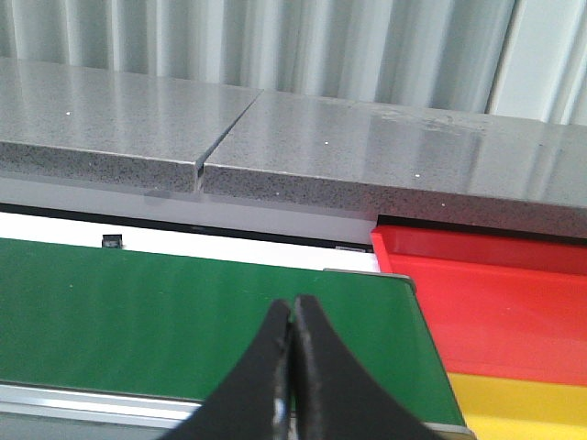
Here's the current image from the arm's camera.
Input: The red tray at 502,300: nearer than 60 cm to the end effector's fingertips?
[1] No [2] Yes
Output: 2
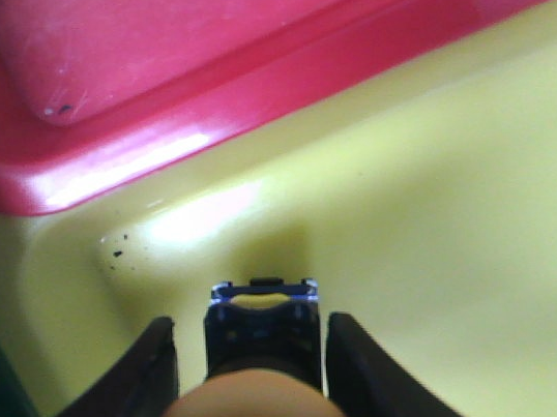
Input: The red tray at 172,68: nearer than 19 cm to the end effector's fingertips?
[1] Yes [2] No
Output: 1
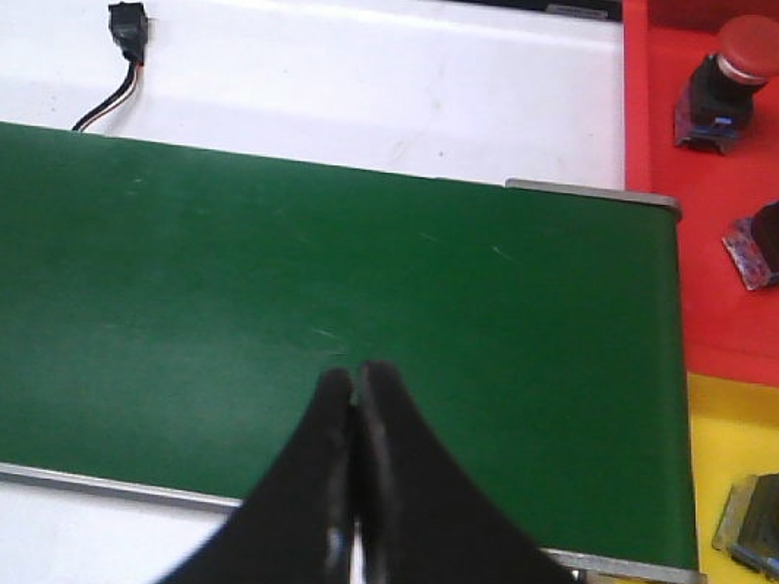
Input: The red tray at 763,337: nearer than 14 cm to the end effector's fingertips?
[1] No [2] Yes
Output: 1
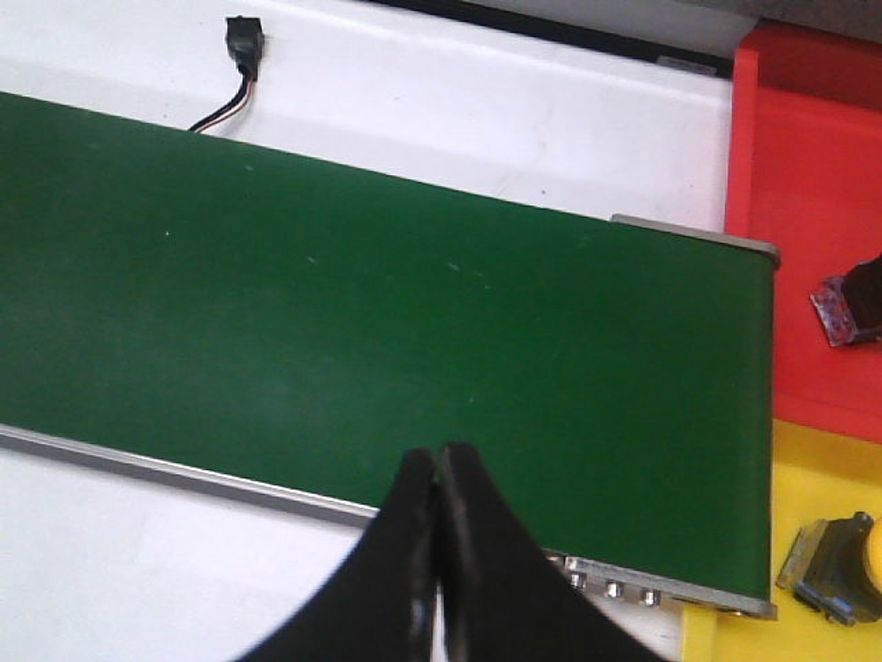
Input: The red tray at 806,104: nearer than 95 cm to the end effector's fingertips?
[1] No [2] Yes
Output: 2
